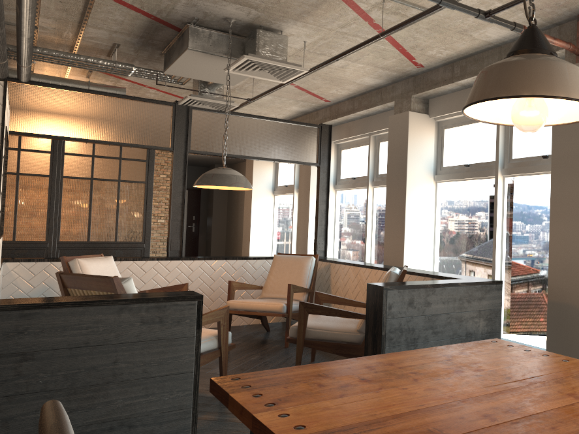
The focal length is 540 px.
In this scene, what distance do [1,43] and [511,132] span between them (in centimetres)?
471

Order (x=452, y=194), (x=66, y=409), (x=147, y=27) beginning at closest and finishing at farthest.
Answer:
1. (x=66, y=409)
2. (x=147, y=27)
3. (x=452, y=194)

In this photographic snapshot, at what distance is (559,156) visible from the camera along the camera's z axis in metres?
4.20

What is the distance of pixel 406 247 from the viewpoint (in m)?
6.47

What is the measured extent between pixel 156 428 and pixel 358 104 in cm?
553

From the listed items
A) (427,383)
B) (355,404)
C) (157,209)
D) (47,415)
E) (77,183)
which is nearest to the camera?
(47,415)

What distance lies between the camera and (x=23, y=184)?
796 centimetres

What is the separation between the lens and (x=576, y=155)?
4.04 metres

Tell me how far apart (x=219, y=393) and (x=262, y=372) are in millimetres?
163

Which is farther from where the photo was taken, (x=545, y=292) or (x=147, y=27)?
(x=147, y=27)

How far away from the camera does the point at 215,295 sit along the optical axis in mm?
6941

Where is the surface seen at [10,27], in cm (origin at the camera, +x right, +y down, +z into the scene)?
(-263, -187, 636)

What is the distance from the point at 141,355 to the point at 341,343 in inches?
65.3

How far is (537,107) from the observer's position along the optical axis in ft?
4.15

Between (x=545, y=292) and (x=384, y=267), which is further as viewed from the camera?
(x=384, y=267)

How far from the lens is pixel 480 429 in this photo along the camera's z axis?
1177mm

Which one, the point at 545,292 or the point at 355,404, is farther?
the point at 545,292

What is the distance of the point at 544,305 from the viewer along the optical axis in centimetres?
495

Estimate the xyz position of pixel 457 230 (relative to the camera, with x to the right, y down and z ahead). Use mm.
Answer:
(1971, 160, 6261)

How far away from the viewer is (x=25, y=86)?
6.99m

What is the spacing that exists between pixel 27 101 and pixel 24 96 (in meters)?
0.05

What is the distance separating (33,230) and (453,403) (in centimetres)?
750

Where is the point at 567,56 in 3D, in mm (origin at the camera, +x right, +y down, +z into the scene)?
(2356, -1411, 4276)
